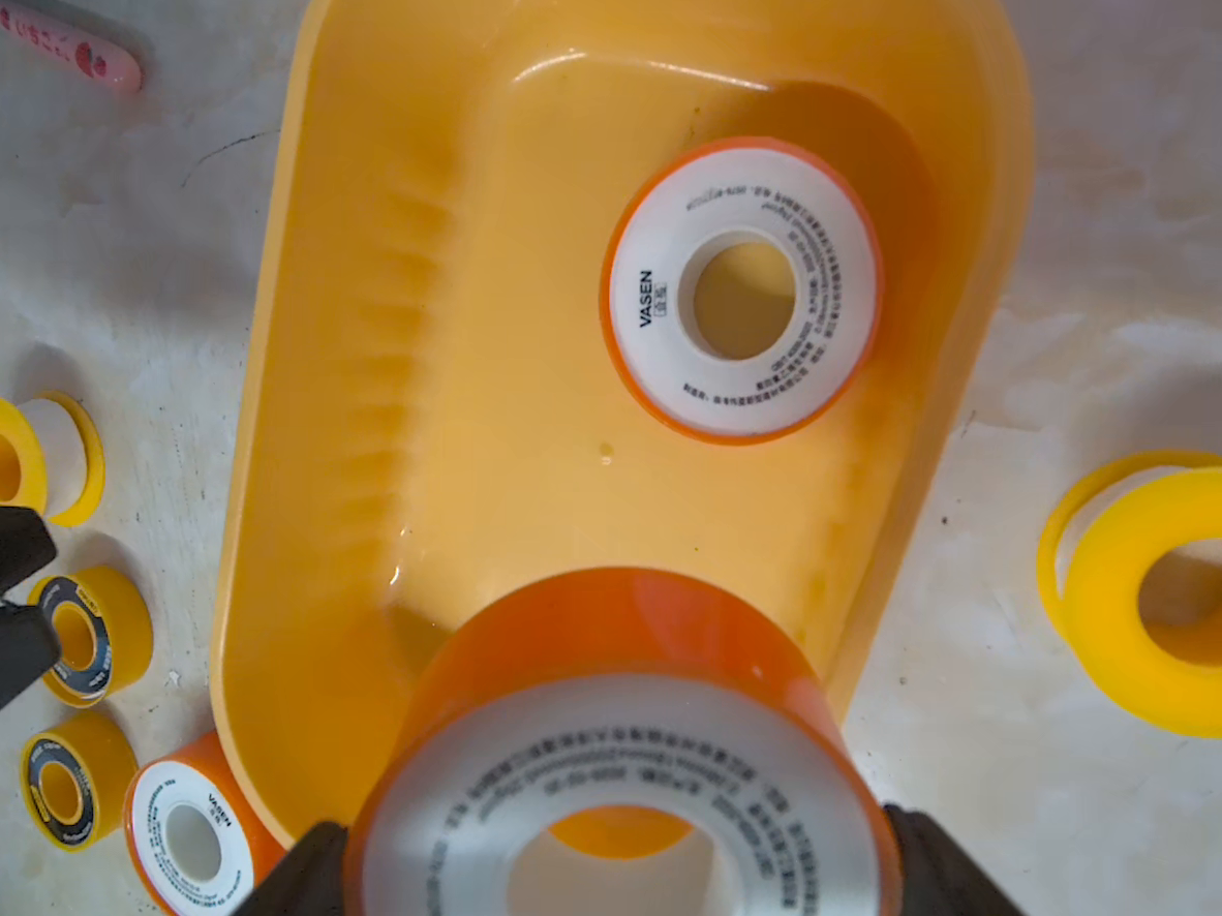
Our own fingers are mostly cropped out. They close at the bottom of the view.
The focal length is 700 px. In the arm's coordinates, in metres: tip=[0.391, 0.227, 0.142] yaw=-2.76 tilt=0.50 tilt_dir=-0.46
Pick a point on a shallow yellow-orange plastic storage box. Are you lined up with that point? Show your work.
Shallow yellow-orange plastic storage box: at (463, 380)
Spot straight below the gripper: (765, 607)
Error right in the picture: about -0.100 m
Error up in the picture: about 0.064 m
Picture right, in the arm's axes = (cos(yaw), sin(yaw)) = (cos(-2.76), sin(-2.76)) = (-0.928, -0.372)
Picture up, in the arm's axes = (-sin(yaw), cos(yaw)) = (0.372, -0.928)
Move = error right * picture right + error up * picture up = -0.100 * (-0.928, -0.372) + 0.064 * (0.372, -0.928) = (0.117, -0.022) m
New position = tip + move = (0.391, 0.227) + (0.117, -0.022) = (0.508, 0.205) m
Distance to move = sqrt(0.117^2 + (-0.022)^2) = 0.119 m
Lined up (within 0.02 m)? 0.119 >= 0.02, so no
